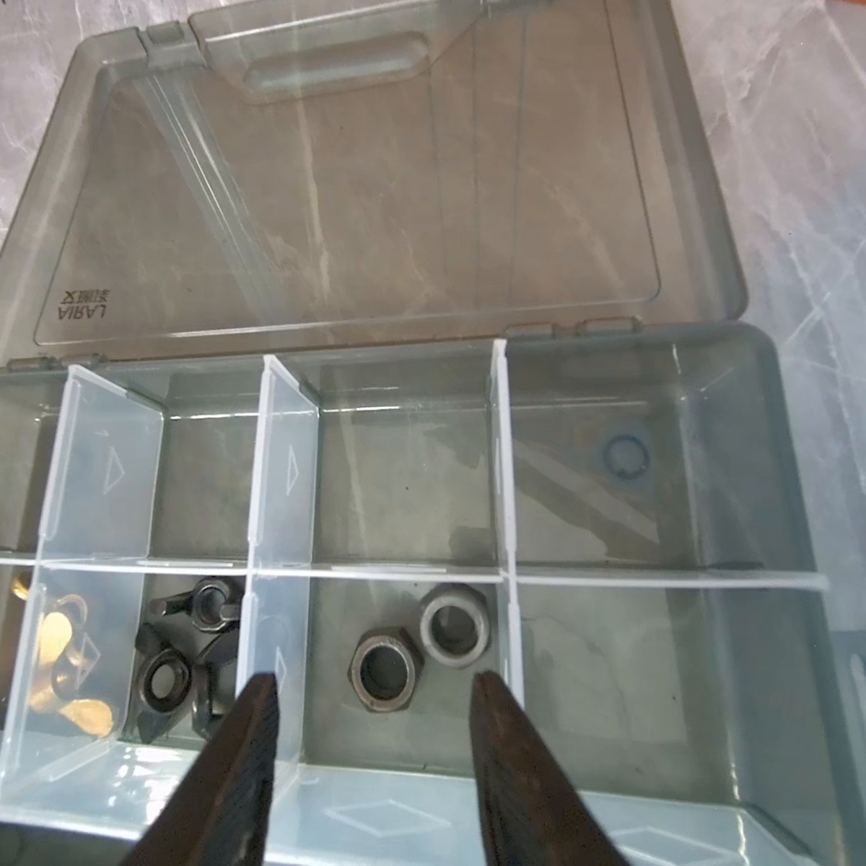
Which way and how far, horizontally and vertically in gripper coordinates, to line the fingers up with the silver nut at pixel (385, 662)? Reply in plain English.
You'd move 0.6cm to the right and 6.2cm down.

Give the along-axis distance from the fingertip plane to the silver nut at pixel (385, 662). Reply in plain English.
Roughly 5.6cm.

